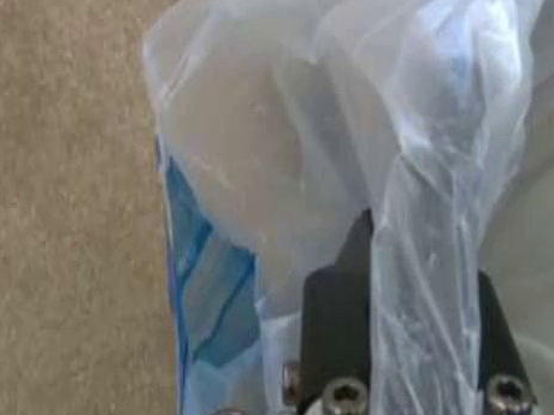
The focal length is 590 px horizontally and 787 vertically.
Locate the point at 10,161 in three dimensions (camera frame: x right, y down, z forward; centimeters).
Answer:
(-17.0, -2.1, 39.8)

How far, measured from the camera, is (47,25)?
440 millimetres

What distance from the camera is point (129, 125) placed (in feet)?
1.441

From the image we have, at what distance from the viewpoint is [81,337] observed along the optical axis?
0.379 m

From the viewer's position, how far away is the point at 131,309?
0.396m

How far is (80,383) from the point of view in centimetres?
36.9

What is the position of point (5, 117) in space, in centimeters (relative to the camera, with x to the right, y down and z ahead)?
(-17.6, -4.3, 40.7)

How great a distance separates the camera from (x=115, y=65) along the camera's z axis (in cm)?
45.1

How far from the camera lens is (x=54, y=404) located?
0.360 meters

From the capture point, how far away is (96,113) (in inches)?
17.01

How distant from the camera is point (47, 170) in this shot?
0.406m
